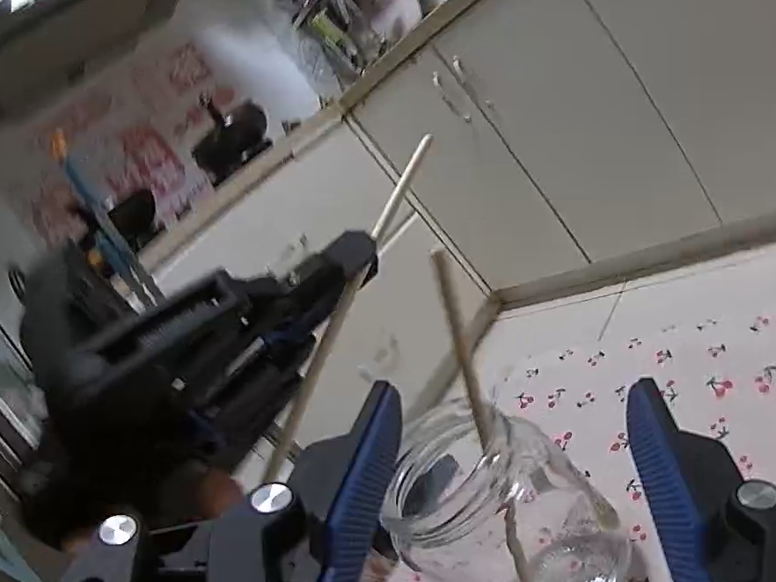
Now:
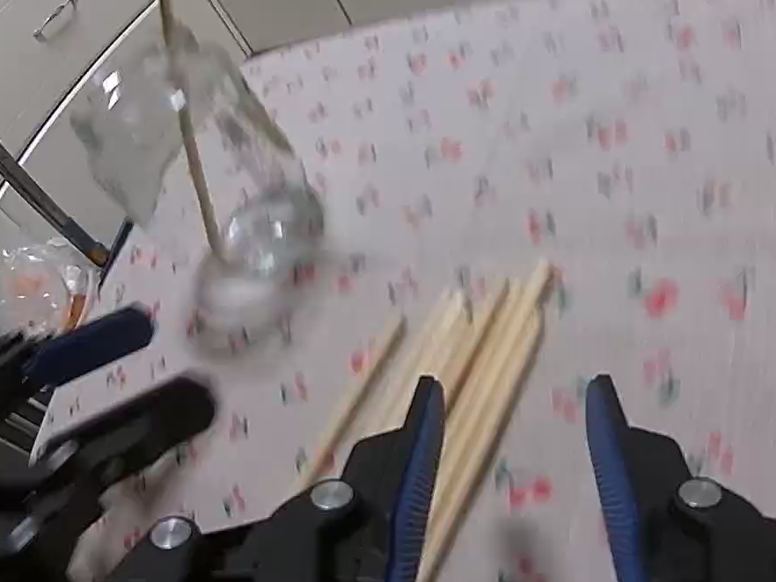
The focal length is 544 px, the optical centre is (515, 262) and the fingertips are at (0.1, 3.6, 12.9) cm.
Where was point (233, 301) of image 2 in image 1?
out of view
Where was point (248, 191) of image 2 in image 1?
[552, 530]
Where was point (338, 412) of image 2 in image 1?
out of view
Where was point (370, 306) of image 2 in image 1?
out of view
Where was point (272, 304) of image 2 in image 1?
out of view
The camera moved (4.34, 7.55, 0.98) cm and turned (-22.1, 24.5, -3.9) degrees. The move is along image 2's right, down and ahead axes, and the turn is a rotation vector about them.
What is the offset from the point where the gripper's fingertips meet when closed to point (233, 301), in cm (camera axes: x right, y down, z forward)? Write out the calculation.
Same point in image 1: out of view, so can't triangulate
Depth by eye ≈ 24.1 cm
Right of the camera ≈ -13.8 cm
Down from the camera ≈ 2.0 cm
From the fingertips = (right, down, depth) − fingertips = (-13.8, 2.0, 24.1) − (0.1, 3.6, 12.9) = (-13.9, -1.6, 11.2) cm
Between the fingers? no
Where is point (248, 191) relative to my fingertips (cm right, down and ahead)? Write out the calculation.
Same point in image 1: (552, 530)
Lens distortion: too large to triangulate
Depth by eye ≈ 28.9 cm
Right of the camera ≈ -15.6 cm
Down from the camera ≈ -4.2 cm
From the fingertips = (right, down, depth) − fingertips = (-15.6, -4.2, 28.9) − (0.1, 3.6, 12.9) = (-15.7, -7.8, 16.0) cm
Between the fingers? no
